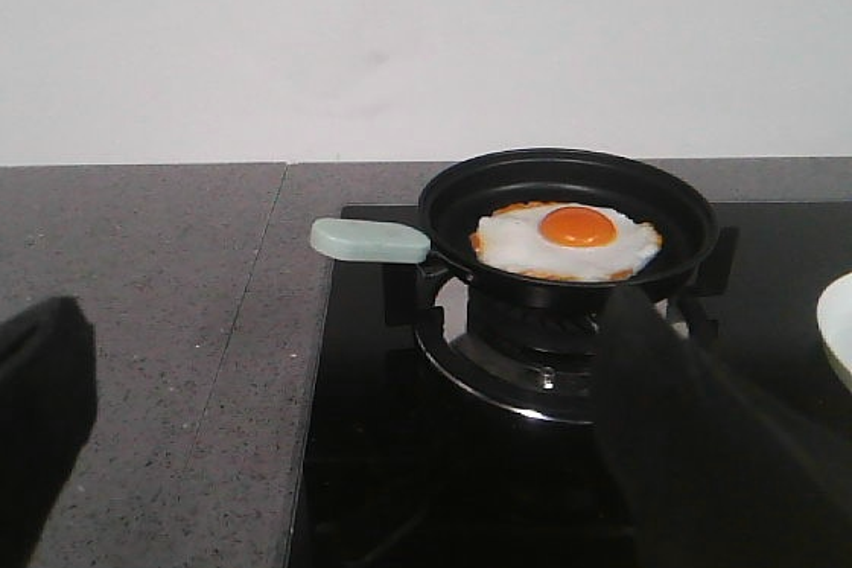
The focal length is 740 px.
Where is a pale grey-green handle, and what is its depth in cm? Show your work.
Location: (343, 239)
Endpoints: (310, 237), (430, 246)
Apparent span = sqrt((430 - 310)**2 + (246 - 237)**2) = 120 px
True span ~ 6.3 cm
Depth = focal length * true span / apparent span = 740 * 6.3 / 120 = 38.9 cm
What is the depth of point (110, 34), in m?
0.681
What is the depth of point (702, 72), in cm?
67.7
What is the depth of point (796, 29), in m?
0.657
